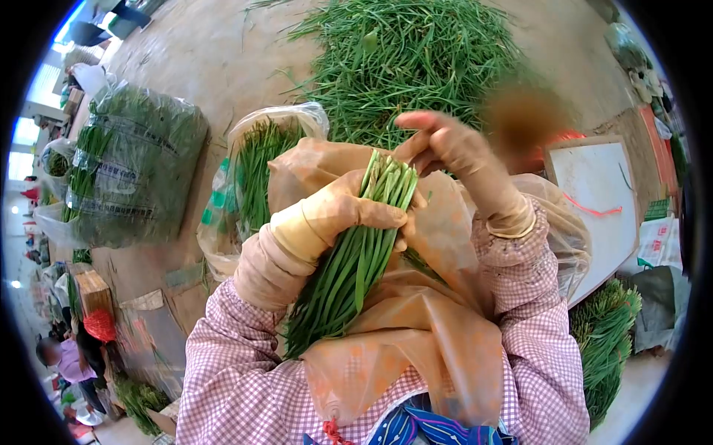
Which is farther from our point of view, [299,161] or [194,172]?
[194,172]

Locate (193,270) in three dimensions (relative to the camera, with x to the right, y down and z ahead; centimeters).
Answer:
(-64.7, 18.9, 76.3)

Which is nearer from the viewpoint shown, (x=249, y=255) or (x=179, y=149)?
(x=249, y=255)

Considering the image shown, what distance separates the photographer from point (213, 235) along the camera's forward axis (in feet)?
2.19

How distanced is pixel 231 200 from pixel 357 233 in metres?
0.65

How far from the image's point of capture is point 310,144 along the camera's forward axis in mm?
302

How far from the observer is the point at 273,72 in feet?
2.41

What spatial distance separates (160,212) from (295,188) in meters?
0.71

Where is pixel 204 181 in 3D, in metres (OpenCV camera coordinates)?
(-0.578, -0.173, 0.759)

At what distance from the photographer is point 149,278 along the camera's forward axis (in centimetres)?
82.9

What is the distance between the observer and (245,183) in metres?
0.73

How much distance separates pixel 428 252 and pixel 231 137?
2.344 ft

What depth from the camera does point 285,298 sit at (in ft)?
0.81

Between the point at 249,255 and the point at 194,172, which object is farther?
the point at 194,172

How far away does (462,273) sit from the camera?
34.3 centimetres

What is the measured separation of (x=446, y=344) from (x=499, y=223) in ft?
0.46

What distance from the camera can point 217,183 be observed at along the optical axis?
0.69m

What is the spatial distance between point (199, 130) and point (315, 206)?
0.80 meters

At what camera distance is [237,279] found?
237mm

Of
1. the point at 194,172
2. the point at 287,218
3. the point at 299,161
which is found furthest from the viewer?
the point at 194,172

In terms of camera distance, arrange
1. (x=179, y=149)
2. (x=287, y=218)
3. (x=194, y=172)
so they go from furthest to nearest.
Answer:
(x=194, y=172) > (x=179, y=149) > (x=287, y=218)

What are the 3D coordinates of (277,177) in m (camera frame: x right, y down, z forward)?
(-0.099, -0.064, 0.294)

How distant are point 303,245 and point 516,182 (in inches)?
14.15
